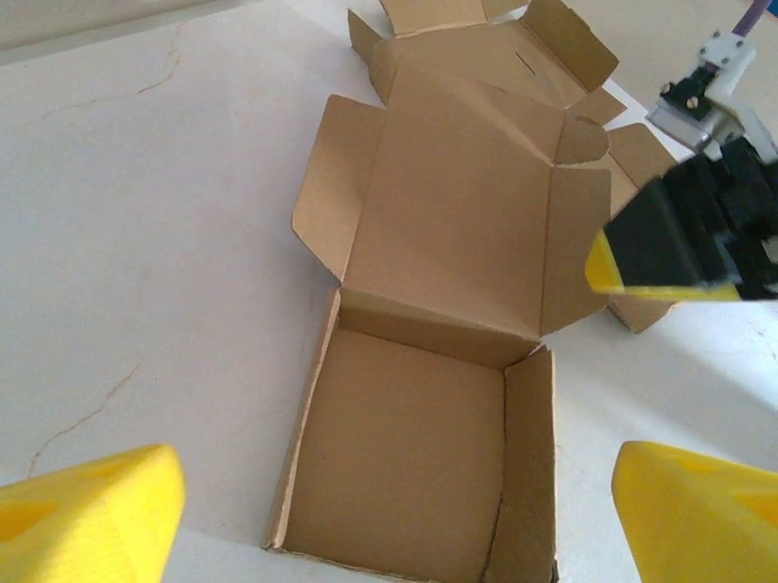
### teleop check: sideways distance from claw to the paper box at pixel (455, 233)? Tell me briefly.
Best guess: 43 mm to the right.

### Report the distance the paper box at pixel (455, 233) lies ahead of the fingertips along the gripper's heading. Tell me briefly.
It's 257 mm.

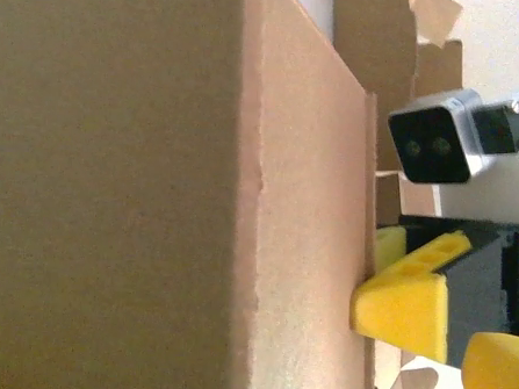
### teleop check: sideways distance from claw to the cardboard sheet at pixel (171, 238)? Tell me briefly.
Best guess: 10 mm to the left.

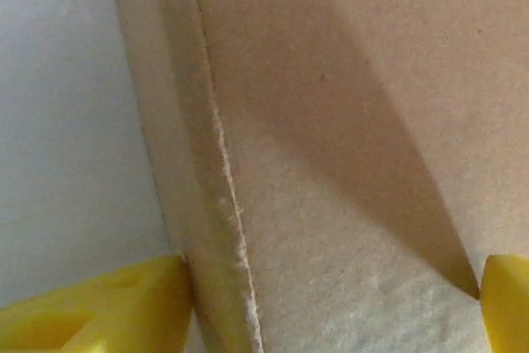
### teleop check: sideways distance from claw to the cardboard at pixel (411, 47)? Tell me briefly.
Best guess: 14 mm to the right.

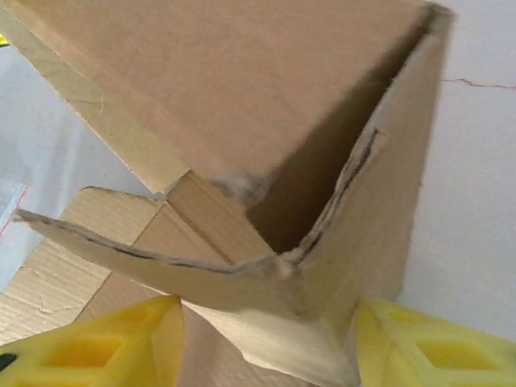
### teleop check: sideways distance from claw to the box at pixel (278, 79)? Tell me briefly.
Best guess: 1 mm to the right.

